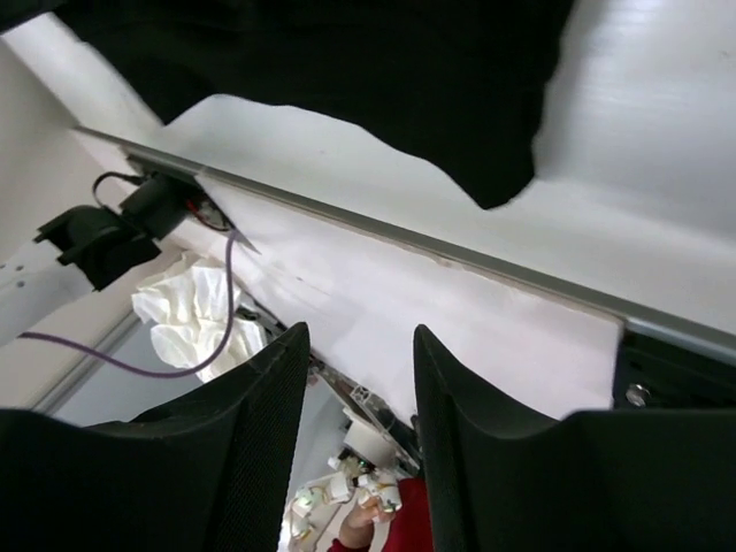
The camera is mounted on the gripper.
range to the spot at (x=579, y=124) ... 6.2 in
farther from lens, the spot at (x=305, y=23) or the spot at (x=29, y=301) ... the spot at (x=29, y=301)
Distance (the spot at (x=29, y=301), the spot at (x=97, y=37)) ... 11.9 in
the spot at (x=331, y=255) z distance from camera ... 15.7 in
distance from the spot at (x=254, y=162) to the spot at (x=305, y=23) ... 7.8 in
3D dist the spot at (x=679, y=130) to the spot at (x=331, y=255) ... 11.6 in
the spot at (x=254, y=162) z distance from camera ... 14.3 in
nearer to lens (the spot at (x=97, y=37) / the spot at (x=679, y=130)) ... the spot at (x=679, y=130)
